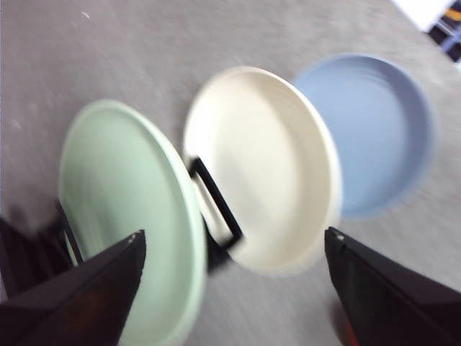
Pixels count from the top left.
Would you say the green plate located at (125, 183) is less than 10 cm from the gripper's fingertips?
no
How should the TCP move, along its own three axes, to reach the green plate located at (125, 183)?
left by 9.3 cm / down by 3.4 cm / forward by 14.3 cm
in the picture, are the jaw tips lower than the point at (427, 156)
yes
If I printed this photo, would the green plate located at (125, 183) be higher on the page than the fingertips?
yes
